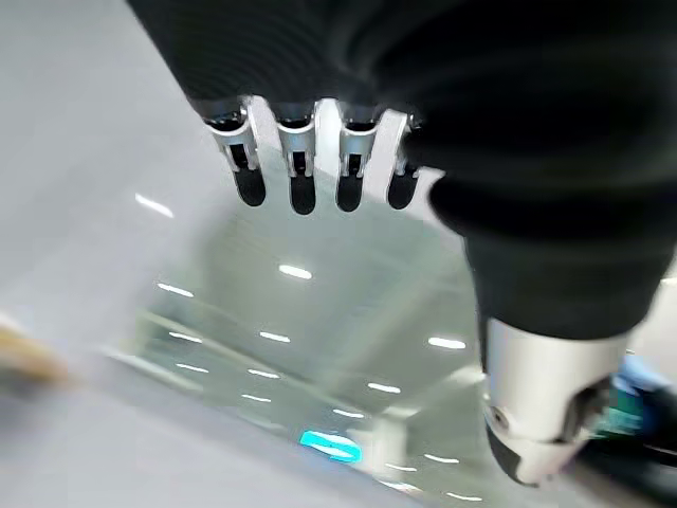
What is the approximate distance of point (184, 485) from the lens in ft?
1.30

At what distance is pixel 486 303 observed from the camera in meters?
0.10

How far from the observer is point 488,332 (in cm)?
12.0

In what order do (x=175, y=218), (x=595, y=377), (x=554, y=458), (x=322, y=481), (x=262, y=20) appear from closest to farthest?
1. (x=262, y=20)
2. (x=595, y=377)
3. (x=554, y=458)
4. (x=322, y=481)
5. (x=175, y=218)

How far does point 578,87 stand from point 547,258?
39 millimetres

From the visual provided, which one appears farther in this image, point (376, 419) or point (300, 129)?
point (376, 419)

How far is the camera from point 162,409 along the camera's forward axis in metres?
0.43

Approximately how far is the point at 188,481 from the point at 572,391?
1.456ft

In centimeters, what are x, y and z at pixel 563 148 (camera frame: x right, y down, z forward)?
(3.4, -1.9, 5.1)

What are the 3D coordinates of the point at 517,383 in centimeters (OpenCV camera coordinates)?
(6.6, 4.2, 12.6)

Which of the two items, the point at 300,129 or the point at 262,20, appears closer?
the point at 262,20

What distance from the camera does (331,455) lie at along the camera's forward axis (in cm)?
48.4

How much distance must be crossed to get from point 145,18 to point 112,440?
0.48 m

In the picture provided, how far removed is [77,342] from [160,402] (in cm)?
14.0

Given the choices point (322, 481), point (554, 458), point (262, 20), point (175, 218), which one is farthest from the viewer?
point (175, 218)

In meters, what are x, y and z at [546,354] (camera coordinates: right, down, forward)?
(0.067, 0.027, 0.110)

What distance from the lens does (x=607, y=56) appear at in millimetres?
40

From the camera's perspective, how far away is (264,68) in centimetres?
6.1

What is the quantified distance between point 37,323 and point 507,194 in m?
0.59

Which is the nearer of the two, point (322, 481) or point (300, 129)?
point (300, 129)

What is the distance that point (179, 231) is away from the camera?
0.60m

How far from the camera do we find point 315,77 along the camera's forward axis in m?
0.06

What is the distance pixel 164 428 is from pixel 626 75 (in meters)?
0.52
